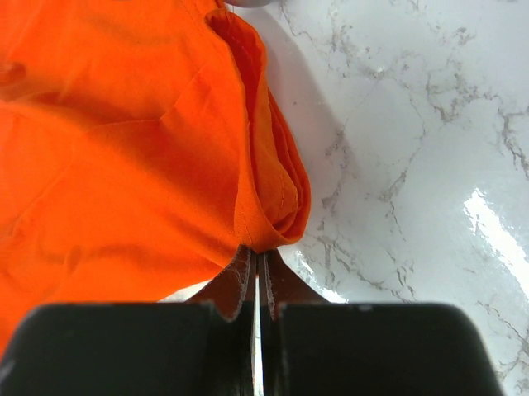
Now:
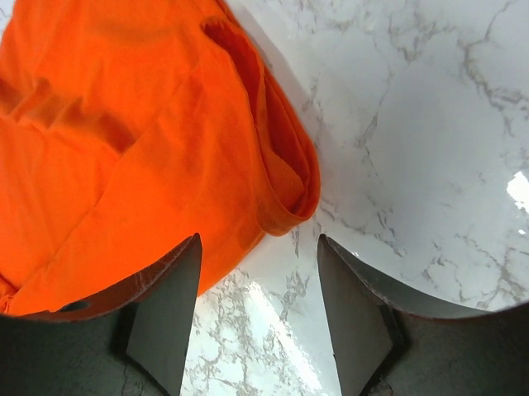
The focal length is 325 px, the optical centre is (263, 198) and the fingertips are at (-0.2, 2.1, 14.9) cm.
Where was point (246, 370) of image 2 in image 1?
out of view
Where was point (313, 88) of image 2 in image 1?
[339, 134]
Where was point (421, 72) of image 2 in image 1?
[457, 134]
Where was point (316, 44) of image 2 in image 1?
[346, 89]
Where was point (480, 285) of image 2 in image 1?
[499, 354]
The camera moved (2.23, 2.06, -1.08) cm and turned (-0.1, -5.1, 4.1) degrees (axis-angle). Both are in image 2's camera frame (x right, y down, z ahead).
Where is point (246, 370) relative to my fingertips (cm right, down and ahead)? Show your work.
Match in image 1: out of view, so can't triangulate
Estimated depth ≈ 20.7 cm
Right of the camera ≈ -1.0 cm
Down from the camera ≈ 11.1 cm
Offset = (right, down, depth) - fingertips = (-1.0, 11.1, 20.7) - (-0.2, 2.1, 14.9) = (-0.8, 9.0, 5.8) cm
Between the fingers? no
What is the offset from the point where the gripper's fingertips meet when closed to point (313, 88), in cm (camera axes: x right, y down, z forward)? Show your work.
Match in image 1: (339, 134)
Lens distortion: small
Corrected for the turn = (339, 134) rotated by (0.1, 5.1, -4.1) degrees = (365, 125)
Parallax in x = 365 - 313 = 52 px
Pixels from centre = 365 - 263 = 102 px
Depth = (focal length × move right - pixels from centre × move ahead) / parallax = (325 × 2.23 - 102 × (-1.08)) / 52 = (724.75 - (-110.16)) / 52 = 834.91 / 52 = 16.1 cm
Right of the camera = (x - centre x) × depth / focal length = (313 - 263) × 16.1 / 325 = 2.5 cm
Down from the camera = (y - centre y) × depth / focal length = (88 - 198) × 16.1 / 325 = -5.4 cm
Offset = (right, down, depth) - fingertips = (2.5, -5.4, 16.1) - (-0.2, 2.1, 14.9) = (2.7, -7.5, 1.2) cm
Between the fingers? no
